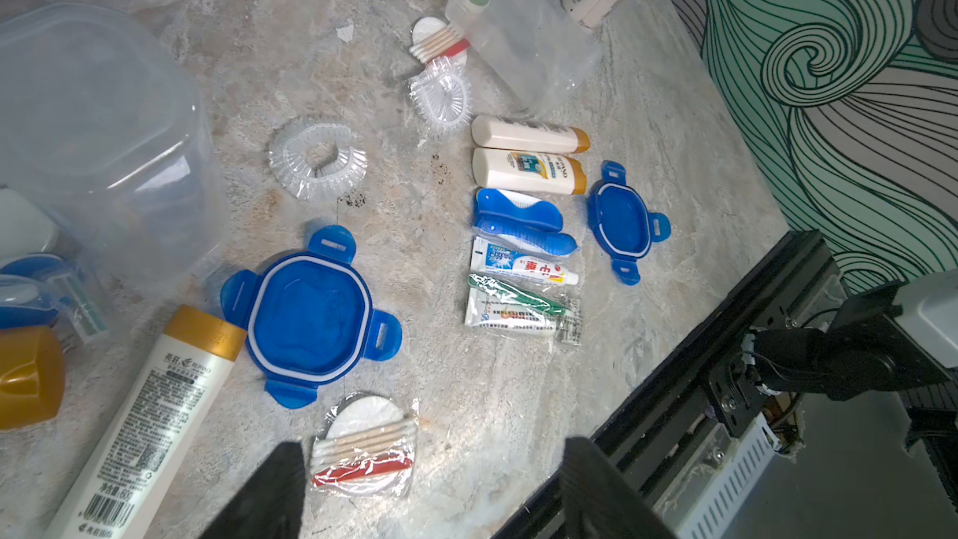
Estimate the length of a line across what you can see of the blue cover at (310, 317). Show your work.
True size ≈ 8.6 cm
Edges: (279, 260), (342, 376)
Size in pixels = √((342 − 279)² + (376 − 260)²) = 132 px
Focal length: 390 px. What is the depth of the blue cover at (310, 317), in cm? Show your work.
Depth = focal length × true size / size in pixels = 390 × 8.6 / 132 = 25.4 cm
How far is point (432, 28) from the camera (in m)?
0.389
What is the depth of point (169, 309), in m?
0.242
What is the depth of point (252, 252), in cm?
26.9
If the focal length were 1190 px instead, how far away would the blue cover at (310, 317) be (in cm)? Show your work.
Depth = focal length × true size / size in pixels = 1190 × 8.6 / 132 = 77.5 cm
